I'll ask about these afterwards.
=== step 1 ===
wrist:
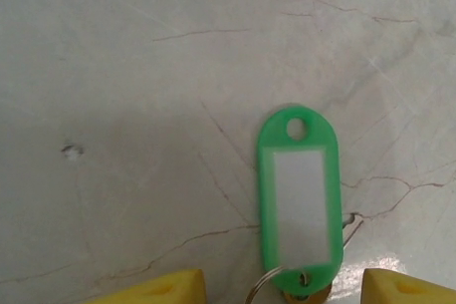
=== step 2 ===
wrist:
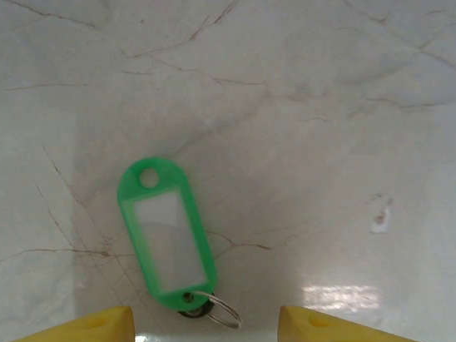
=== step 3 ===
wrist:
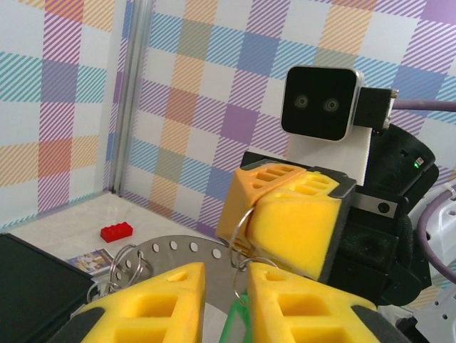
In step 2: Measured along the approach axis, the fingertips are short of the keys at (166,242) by 2 cm.
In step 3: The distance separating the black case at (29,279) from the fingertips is 42 cm.
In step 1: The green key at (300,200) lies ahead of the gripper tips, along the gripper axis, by 2 cm.
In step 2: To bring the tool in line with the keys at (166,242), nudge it left.
